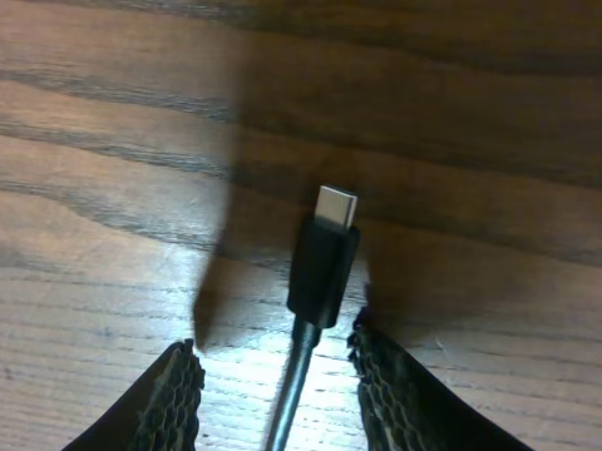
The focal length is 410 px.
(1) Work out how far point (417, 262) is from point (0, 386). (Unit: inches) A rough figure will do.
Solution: 5 inches
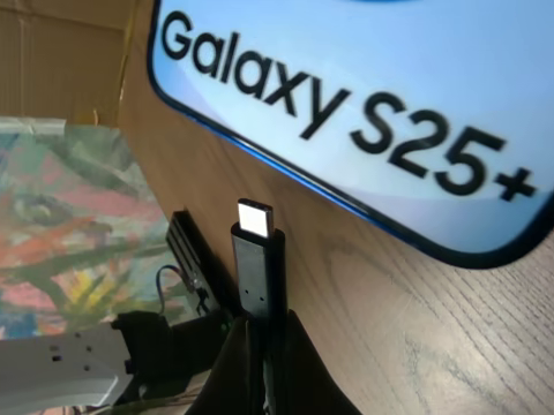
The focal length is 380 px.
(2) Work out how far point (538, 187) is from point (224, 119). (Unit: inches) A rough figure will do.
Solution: 2 inches
